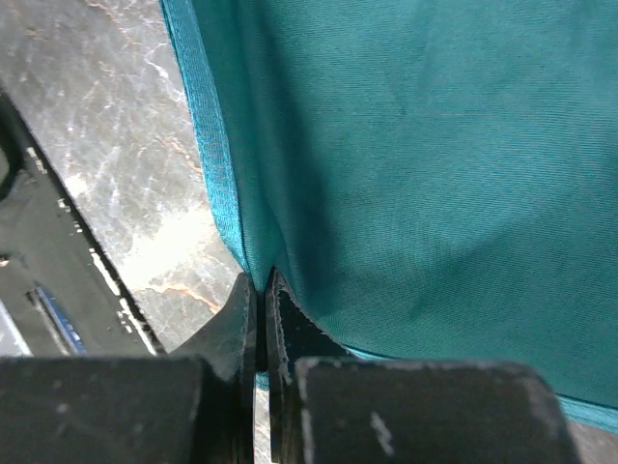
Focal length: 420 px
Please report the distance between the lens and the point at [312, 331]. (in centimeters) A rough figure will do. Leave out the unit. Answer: 9
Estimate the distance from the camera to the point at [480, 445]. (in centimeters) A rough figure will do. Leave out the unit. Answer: 3
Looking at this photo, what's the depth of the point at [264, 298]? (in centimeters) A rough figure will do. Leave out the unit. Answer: 12
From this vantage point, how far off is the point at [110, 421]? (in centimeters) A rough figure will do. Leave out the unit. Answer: 3
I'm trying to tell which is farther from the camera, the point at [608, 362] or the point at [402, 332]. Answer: point at [402, 332]
